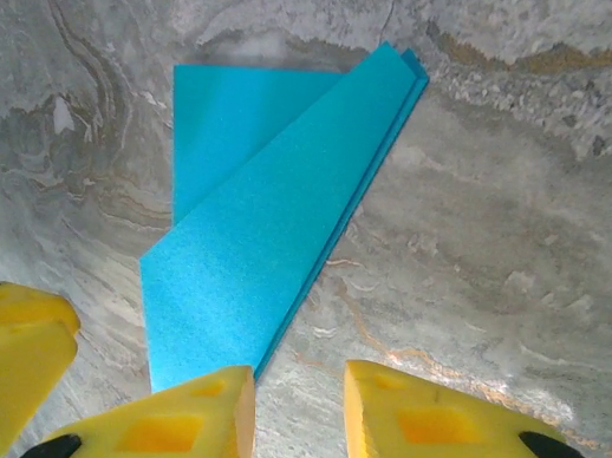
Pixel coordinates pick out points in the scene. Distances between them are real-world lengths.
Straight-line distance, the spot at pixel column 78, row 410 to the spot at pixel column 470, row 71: 10.9 in.
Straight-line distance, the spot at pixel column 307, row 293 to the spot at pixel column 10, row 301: 4.5 in.
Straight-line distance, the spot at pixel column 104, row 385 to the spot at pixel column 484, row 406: 8.6 in.
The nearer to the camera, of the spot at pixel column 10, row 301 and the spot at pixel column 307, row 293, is the spot at pixel column 307, row 293.
